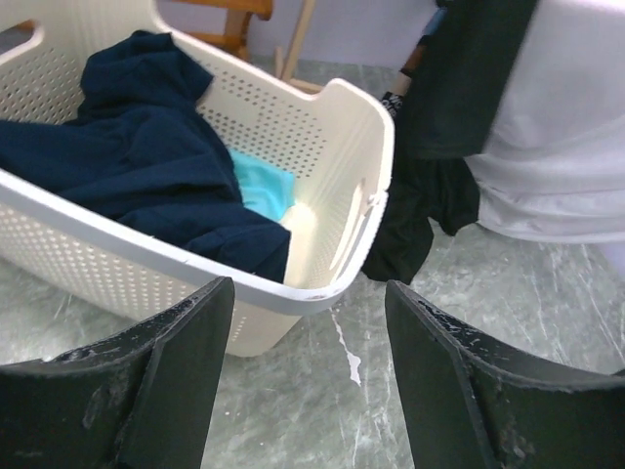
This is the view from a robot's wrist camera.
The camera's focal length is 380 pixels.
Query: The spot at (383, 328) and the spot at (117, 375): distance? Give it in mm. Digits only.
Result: 443
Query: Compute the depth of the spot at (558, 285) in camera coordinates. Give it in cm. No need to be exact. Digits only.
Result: 64
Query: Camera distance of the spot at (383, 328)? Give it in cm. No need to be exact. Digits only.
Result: 48
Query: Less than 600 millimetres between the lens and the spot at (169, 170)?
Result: Yes.
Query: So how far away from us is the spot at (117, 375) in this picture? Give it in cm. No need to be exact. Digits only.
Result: 7
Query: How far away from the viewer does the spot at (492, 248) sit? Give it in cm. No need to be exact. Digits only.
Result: 63
